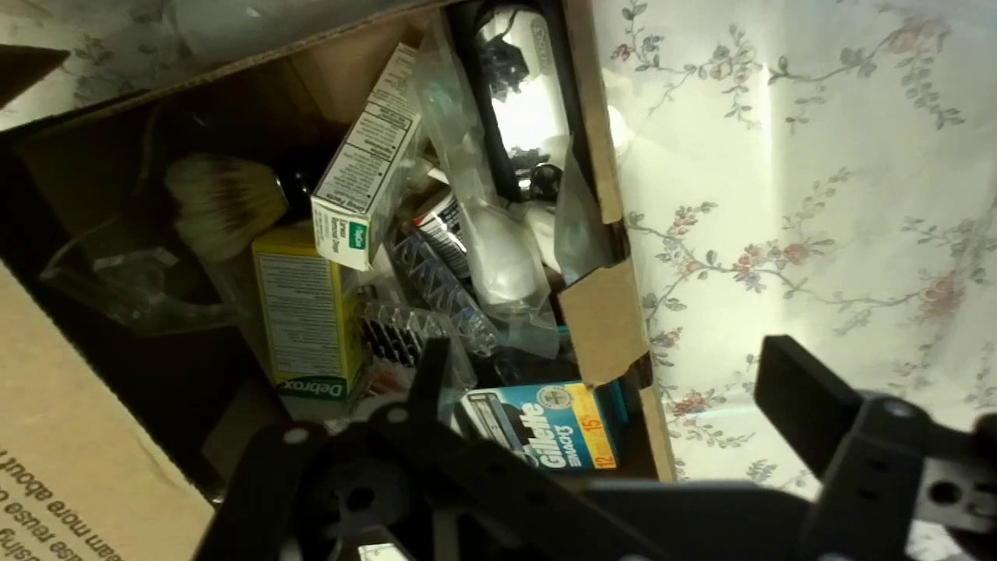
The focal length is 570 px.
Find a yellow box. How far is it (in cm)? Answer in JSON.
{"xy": [299, 320], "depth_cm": 32.3}
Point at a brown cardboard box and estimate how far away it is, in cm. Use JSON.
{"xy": [607, 154], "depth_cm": 21.9}
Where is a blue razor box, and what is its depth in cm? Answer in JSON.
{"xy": [538, 425], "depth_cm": 34.3}
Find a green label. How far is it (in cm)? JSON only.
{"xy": [358, 236], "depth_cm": 24.1}
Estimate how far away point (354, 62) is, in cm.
30.2
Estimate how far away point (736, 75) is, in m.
0.29
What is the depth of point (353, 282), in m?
0.33
